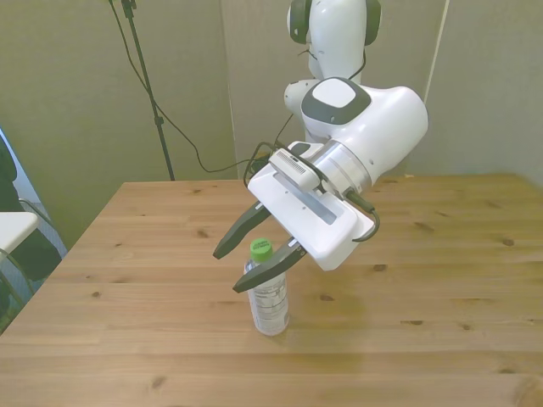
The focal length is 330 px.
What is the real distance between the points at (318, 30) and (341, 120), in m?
0.26
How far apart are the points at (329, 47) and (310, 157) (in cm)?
27.8
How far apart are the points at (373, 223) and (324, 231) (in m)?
0.06
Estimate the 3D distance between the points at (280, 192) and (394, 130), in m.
0.17
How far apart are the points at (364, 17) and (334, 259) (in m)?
0.45
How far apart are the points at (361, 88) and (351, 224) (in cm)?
20.8
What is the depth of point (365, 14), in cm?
58.2
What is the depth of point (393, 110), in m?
0.43
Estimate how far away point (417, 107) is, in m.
0.43
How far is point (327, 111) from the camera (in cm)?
45.3
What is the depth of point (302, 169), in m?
0.47
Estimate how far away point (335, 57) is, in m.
0.61
